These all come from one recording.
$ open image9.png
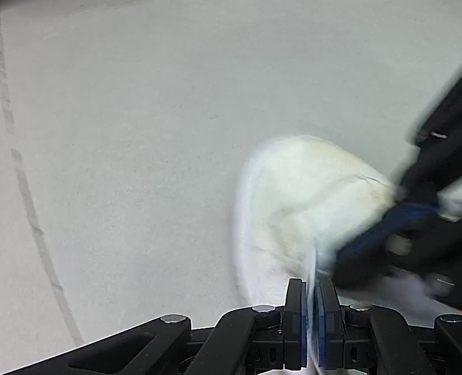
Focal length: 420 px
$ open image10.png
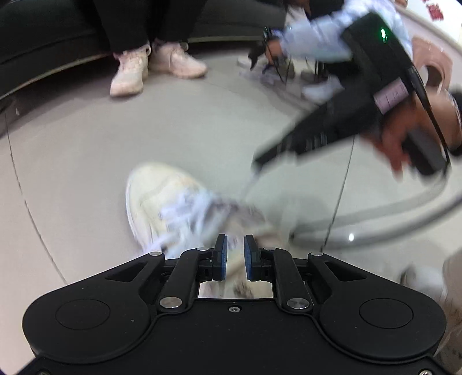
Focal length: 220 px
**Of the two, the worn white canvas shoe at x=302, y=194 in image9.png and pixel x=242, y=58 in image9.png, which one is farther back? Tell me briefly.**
That would be pixel x=242, y=58 in image9.png.

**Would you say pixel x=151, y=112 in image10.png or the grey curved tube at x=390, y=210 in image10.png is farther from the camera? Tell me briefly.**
Looks like pixel x=151, y=112 in image10.png.

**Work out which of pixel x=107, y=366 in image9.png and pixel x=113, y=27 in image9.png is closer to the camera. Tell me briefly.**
Pixel x=107, y=366 in image9.png is closest.

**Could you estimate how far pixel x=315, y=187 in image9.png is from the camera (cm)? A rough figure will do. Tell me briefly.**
Estimated at 22 cm.

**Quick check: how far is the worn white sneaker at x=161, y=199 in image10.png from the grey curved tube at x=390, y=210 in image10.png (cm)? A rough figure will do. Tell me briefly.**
Looks like 37 cm.

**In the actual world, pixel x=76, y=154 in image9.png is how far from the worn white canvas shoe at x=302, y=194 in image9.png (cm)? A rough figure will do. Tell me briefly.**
It comes to 21 cm.

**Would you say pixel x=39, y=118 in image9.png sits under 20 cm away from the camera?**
no

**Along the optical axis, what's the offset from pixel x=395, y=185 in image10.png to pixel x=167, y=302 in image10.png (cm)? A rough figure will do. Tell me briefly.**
About -32 cm.

